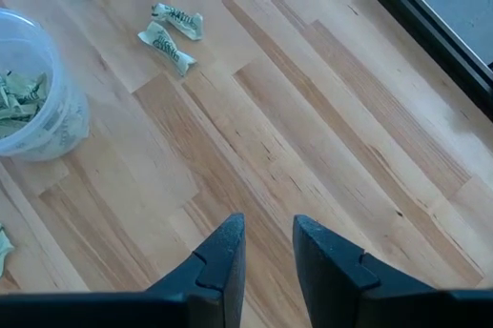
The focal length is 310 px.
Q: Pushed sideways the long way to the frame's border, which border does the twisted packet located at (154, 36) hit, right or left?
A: right
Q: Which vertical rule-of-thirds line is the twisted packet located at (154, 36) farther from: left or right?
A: right
